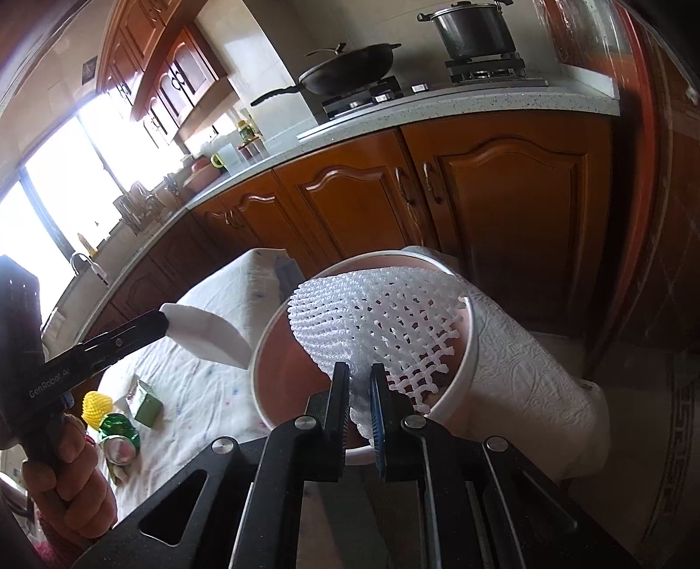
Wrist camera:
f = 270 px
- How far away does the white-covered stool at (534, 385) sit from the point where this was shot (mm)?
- I'd estimate 319 mm.
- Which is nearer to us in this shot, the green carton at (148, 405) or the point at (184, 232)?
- The green carton at (148, 405) is closest.
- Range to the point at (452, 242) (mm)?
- About 673 mm from the camera.
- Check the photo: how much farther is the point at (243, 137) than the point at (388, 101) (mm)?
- That's about 758 mm.
